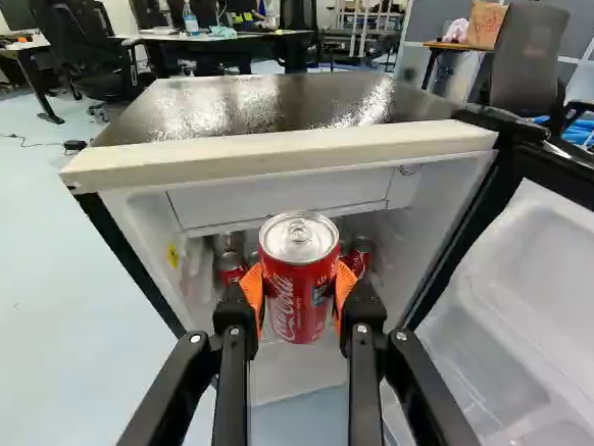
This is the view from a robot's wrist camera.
Input: How far does the camera sit from point (x=242, y=19) (cm)? Reply in plain English.
Output: Around 193 centimeters.
Input: How far apart are point (x=504, y=185) and point (x=242, y=19) in real space, point to point (cm)? Reply in plain English.
Output: Just about 235 centimeters.
Input: Could you tell me how far apart point (x=431, y=14) and point (x=30, y=413) really are (cm)? Reply in plain English.
Output: Best guess: 400 centimeters.
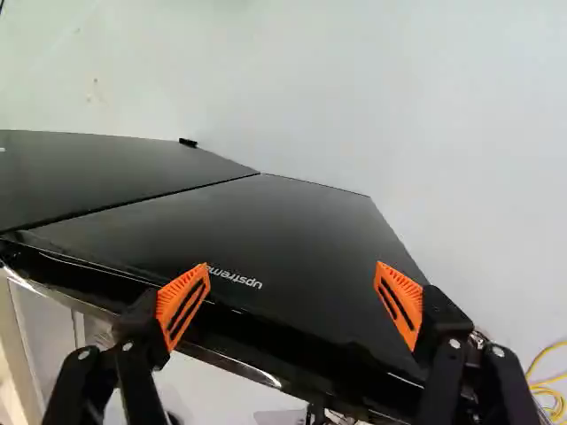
Input: How far does the camera sit from point (x=443, y=37) (cm)? Reply in plain English.
Output: Around 67 centimeters.
Input: How far apart are point (x=313, y=151) and point (x=406, y=137) in real space, point to point (cm)? Reply in plain English.
Output: Just about 35 centimeters.
Input: Could you tell me how far apart point (x=443, y=37) and point (x=266, y=57) really are (cm)? Reply in plain English.
Output: Best guess: 61 centimeters.
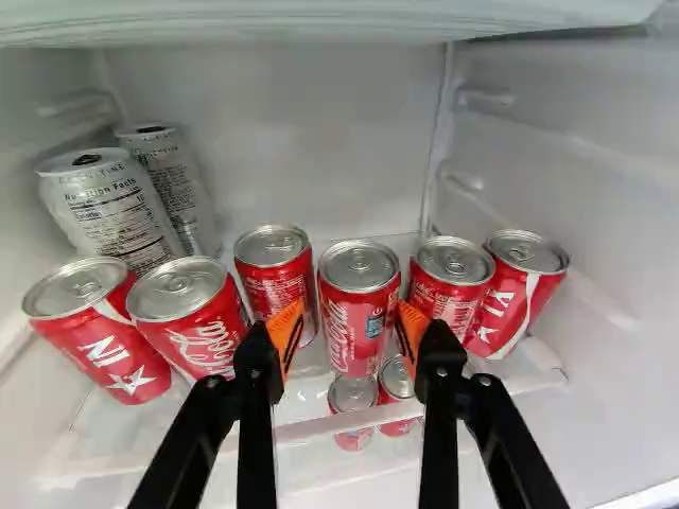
Input: How far does the camera sit from point (x=139, y=301) (cm)? Reply in plain English.
Output: Around 14 centimeters.
Input: How far apart are point (x=420, y=346) and point (x=468, y=73) in real space, point to point (cm)? Reply in plain English.
Output: Just about 32 centimeters.
Input: Could you tell me how far apart point (x=577, y=495) and point (x=514, y=115) really are (cm)? Reply in plain English.
Output: Best guess: 34 centimeters.
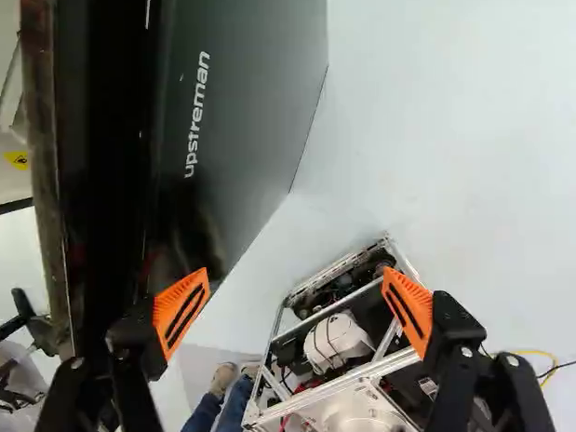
Input: How far does the camera sit from point (x=341, y=191) (cm)? Reply in plain English.
Output: Around 86 centimeters.
Input: How far apart are point (x=305, y=282) and point (x=524, y=327) in real space, point to point (cm)? Reply in plain English.
Output: Just about 97 centimeters.
Input: Could you tell me how far apart point (x=432, y=400) and point (x=341, y=191) really are (cm)? Reply in plain English.
Output: Best guess: 65 centimeters.
